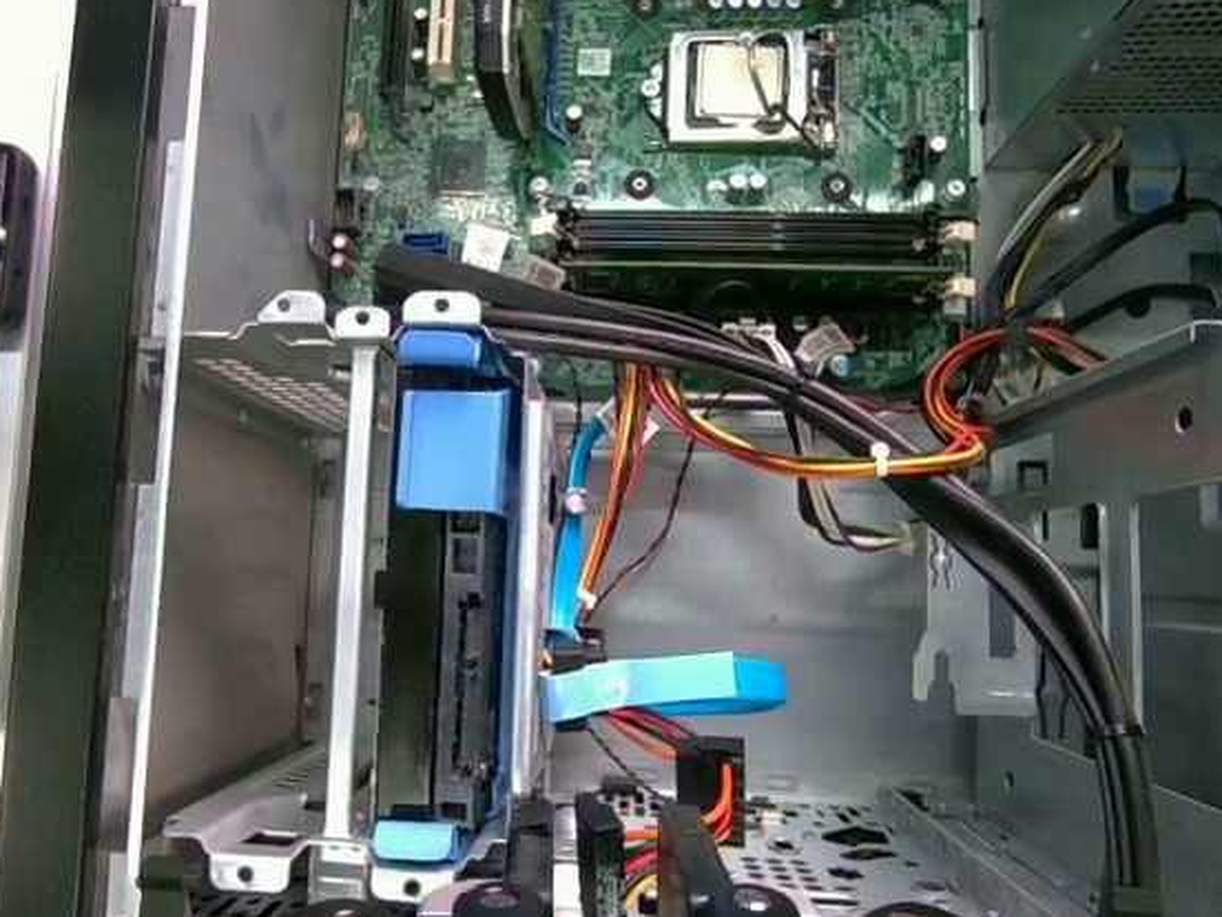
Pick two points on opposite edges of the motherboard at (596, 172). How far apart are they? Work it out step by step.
Actual size: about 24.4 cm
Edge pixels: (339, 172), (970, 172)
Apparent size = 970 - 339 = 631 px
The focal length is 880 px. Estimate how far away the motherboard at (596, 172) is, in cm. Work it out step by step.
Depth = focal length * actual size / apparent size = 880 * 24.4 / 631 = 34.0 cm
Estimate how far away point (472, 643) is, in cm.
19.2
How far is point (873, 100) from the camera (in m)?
0.334
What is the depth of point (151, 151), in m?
0.189
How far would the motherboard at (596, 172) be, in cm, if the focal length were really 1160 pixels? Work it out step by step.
Depth = focal length * actual size / apparent size = 1160 * 24.4 / 631 = 44.9 cm
